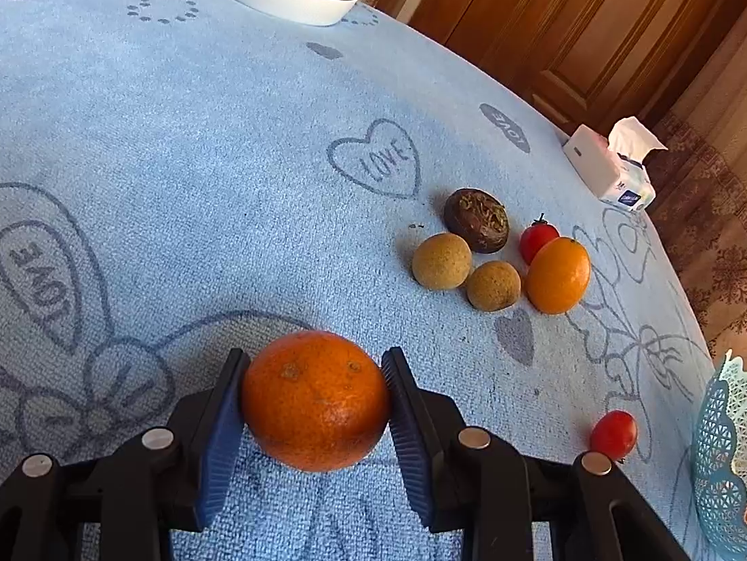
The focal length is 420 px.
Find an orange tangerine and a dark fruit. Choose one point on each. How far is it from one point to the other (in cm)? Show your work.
Orange tangerine: at (315, 400), depth ≈ 9.2 cm
Dark fruit: at (476, 220), depth ≈ 21.4 cm
Offset in the image plane ≈ 10.1 cm
Depth offset = 21.4 - 9.2 = 12.2 cm
Distance = √(offset in the image plane² + depth offset²) = √(10.1² + 12.2²) = 15.8 cm
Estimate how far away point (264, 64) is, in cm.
25.1
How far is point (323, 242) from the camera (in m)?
0.177
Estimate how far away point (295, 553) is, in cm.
9.4
